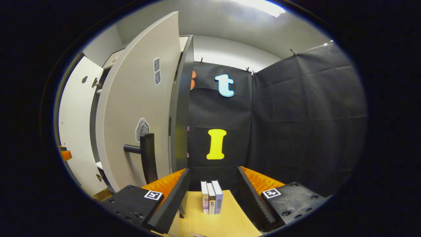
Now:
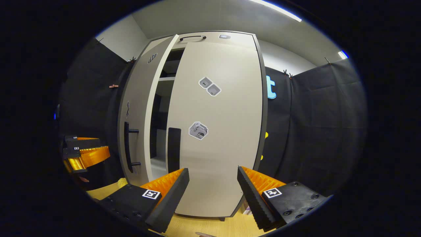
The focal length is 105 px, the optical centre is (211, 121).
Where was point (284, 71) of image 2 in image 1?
[247, 68]
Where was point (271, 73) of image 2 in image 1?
[230, 72]
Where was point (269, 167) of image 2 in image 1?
[231, 166]
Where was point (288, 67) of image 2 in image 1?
[252, 64]
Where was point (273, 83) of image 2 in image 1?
[231, 81]
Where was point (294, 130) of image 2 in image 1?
[256, 126]
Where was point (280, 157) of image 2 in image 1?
[244, 155]
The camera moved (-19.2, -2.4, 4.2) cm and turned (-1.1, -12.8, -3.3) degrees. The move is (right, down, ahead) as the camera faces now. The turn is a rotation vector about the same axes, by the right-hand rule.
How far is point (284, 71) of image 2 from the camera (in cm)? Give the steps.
Match in image 1: (247, 68)
Lens distortion: too large to triangulate
Estimated depth: about 95.8 cm
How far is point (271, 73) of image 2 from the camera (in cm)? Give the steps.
Match in image 1: (230, 72)
Lens distortion: too large to triangulate
Estimated depth: about 93.9 cm
